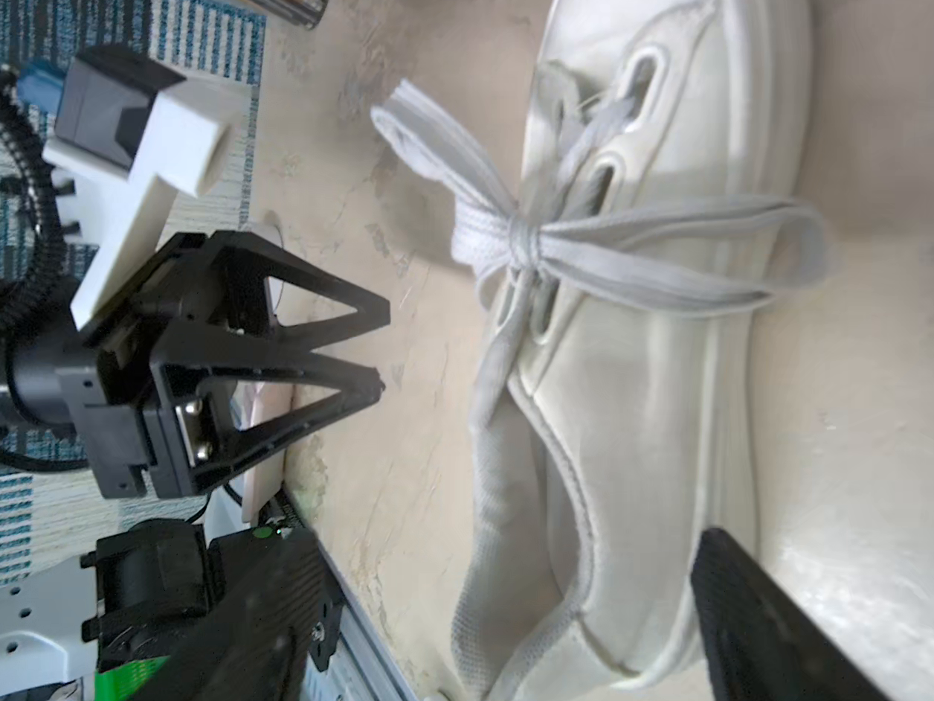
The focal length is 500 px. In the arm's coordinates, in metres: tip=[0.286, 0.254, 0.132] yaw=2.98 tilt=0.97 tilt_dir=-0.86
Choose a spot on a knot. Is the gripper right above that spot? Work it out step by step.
Knot: pixel (522, 235)
Spot straight below the gripper: (689, 484)
Error right in the picture ≈ -0.028 m
Error up in the picture ≈ 0.066 m
Picture right, in the arm's axes = (cos(yaw), sin(yaw)) = (cos(2.98), sin(2.98)) = (-0.987, 0.161)
Picture up, in the arm's axes = (-sin(yaw), cos(yaw)) = (-0.161, -0.987)
Move = error right * picture right + error up * picture up = -0.028 * (-0.987, 0.161) + 0.066 * (-0.161, -0.987) = (0.017, -0.070) m
Target = tip + move = (0.286, 0.254) + (0.017, -0.070) = (0.303, 0.184) m
Distance to move = sqrt(0.017^2 + (-0.070)^2) = 0.072 m
Lined up (within 0.02 m)? 0.072 >= 0.02, so no
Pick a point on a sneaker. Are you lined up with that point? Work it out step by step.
Sneaker: pixel (621, 263)
Spot straight below the gripper: (689, 484)
Error right in the picture ≈ -0.004 m
Error up in the picture ≈ 0.058 m
Picture right, in the arm's axes = (cos(yaw), sin(yaw)) = (cos(2.98), sin(2.98)) = (-0.987, 0.161)
Picture up, in the arm's axes = (-sin(yaw), cos(yaw)) = (-0.161, -0.987)
Move = error right * picture right + error up * picture up = -0.004 * (-0.987, 0.161) + 0.058 * (-0.161, -0.987) = (-0.005, -0.058) m
Target = tip + move = (0.286, 0.254) + (-0.005, -0.058) = (0.281, 0.196) m
Distance to move = sqrt((-0.005)^2 + (-0.058)^2) = 0.058 m
Lined up (within 0.02 m)? 0.058 >= 0.02, so no
